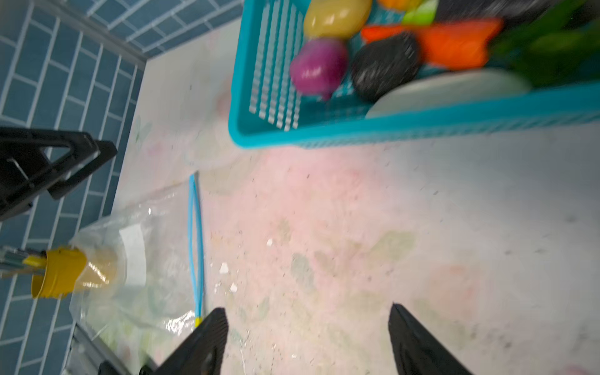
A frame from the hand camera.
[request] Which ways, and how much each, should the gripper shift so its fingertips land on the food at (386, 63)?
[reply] 3.4 inches right, 4.1 inches up and 7.4 inches forward to reach the food at (386, 63).
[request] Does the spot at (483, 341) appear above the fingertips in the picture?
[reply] No.
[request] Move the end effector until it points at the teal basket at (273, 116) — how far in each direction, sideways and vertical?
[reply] That's 1.4 inches left and 2.0 inches up.
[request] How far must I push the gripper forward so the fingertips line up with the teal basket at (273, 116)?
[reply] The teal basket at (273, 116): 8.8 inches.
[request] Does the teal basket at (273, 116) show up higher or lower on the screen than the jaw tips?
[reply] The teal basket at (273, 116) is higher in the image.
